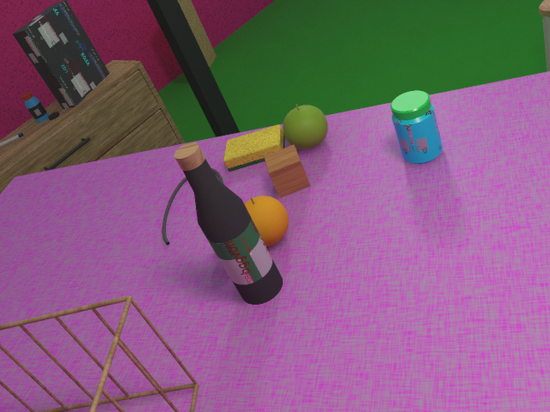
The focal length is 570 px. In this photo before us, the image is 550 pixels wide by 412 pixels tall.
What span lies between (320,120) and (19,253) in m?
0.615

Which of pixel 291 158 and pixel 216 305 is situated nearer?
pixel 216 305

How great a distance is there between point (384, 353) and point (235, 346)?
188 millimetres

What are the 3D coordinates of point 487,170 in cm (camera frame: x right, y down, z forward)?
(29.1, -4.9, 77.9)

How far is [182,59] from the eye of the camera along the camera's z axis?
8.120ft

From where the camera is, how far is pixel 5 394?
0.785 metres

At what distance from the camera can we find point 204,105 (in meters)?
2.611

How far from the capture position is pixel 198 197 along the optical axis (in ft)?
2.145

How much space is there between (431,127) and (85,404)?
0.588 meters

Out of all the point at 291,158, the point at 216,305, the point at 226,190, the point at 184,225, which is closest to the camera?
the point at 226,190

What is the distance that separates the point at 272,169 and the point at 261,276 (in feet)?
0.710

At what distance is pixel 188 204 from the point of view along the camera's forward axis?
986mm

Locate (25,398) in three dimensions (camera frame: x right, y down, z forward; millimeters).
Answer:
(-335, 259, 764)

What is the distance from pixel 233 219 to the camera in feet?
2.171

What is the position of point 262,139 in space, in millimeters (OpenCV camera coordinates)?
(-22, -118, 1012)

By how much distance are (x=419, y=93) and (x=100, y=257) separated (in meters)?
0.576

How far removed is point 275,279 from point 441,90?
210.8 cm

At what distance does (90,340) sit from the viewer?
2.648 feet

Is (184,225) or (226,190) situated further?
(184,225)

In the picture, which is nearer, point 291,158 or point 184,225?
point 291,158

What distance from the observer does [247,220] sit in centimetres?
68.0

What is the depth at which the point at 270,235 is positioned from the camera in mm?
786

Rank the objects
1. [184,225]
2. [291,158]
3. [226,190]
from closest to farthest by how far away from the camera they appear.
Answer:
1. [226,190]
2. [291,158]
3. [184,225]
